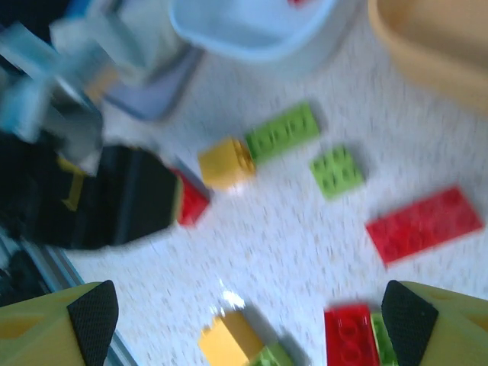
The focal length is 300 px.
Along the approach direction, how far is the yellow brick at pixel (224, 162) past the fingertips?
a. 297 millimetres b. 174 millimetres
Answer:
b
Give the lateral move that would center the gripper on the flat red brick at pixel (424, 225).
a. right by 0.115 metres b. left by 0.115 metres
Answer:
a
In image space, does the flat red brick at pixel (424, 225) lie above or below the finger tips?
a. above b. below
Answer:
a
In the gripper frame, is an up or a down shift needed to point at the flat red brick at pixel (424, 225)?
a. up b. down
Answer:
b
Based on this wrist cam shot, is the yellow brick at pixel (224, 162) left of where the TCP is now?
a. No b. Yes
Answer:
b
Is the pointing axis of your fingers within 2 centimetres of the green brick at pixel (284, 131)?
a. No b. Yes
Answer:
a
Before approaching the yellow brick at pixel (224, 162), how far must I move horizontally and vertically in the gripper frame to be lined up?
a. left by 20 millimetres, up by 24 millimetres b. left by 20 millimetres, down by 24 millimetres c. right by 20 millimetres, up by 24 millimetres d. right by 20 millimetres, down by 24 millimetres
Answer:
b
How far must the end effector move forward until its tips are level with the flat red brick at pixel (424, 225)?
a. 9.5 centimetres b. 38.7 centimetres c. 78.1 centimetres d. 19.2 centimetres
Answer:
a
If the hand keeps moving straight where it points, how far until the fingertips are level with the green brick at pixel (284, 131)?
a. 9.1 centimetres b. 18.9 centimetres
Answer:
b
